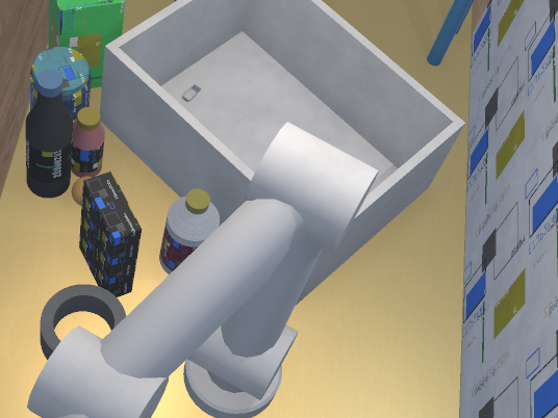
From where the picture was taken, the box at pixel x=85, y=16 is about 147 cm away.
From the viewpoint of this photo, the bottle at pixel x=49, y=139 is 139 cm away.
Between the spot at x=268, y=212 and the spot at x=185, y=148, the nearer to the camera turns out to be the spot at x=268, y=212.
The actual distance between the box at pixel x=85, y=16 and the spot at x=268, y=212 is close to 55 cm.
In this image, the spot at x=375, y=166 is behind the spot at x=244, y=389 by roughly 32 cm.
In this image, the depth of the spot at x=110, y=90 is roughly 151 cm.
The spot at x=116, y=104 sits 152 cm from the camera.
